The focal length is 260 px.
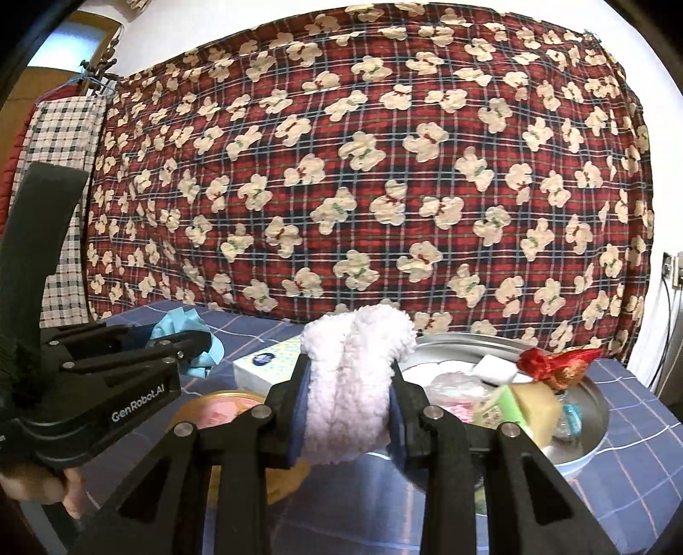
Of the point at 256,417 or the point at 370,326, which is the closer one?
the point at 256,417

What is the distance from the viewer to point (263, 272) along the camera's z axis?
488mm

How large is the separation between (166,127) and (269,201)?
1.381 ft

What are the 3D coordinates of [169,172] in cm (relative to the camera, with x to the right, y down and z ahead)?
(-42.8, -29.8, 48.4)

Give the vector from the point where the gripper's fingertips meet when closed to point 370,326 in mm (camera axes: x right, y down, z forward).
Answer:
(10, -22, -14)

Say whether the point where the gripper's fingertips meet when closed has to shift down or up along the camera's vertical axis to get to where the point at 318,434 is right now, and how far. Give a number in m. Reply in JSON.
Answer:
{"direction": "down", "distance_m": 0.019}

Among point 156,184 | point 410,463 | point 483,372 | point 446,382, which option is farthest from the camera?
point 156,184

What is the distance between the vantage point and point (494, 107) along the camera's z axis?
32.3 centimetres

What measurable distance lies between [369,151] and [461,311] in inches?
12.94

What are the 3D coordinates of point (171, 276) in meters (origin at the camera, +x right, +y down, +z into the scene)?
(-0.457, -0.047, 0.585)

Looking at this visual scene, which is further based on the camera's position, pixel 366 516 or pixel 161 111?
pixel 161 111

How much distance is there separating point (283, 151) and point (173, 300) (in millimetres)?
479

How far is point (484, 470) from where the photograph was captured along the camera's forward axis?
6.2 cm

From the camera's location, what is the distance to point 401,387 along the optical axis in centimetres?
9.4

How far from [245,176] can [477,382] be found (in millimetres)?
505

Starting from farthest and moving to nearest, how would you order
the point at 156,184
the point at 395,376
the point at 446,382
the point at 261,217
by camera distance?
the point at 156,184 → the point at 261,217 → the point at 446,382 → the point at 395,376

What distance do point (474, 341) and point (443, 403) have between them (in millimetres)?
173

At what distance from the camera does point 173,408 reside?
226mm

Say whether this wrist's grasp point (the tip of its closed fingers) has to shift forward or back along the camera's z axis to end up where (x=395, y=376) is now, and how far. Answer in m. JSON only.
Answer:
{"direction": "back", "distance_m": 0.028}

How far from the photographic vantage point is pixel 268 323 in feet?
1.651

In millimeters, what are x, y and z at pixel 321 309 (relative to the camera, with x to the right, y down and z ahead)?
(-44, 29, 493)

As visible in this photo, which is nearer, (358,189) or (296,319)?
(358,189)

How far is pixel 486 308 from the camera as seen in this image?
43.9 cm

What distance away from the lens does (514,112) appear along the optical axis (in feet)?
1.059

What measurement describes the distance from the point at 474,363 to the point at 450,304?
0.127 metres

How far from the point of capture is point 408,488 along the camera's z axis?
16.9cm

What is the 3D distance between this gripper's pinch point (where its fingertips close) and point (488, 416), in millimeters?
161
